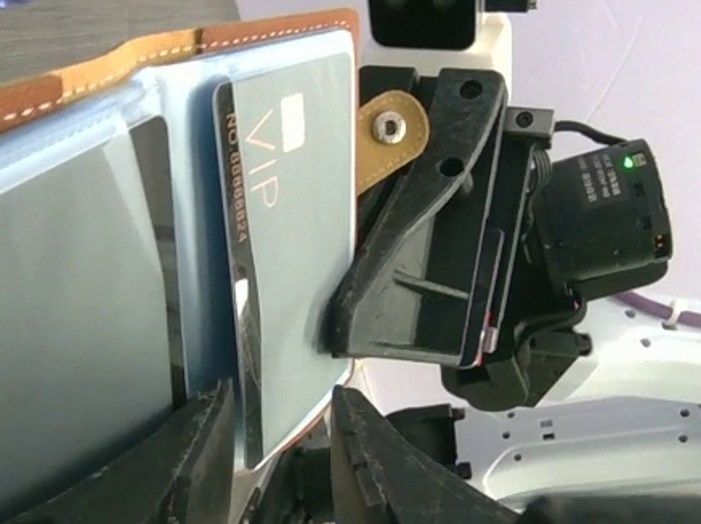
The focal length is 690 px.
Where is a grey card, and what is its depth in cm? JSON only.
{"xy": [283, 109], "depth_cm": 14.5}
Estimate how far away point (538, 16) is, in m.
0.682
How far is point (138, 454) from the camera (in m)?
0.098
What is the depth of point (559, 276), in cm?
32.1
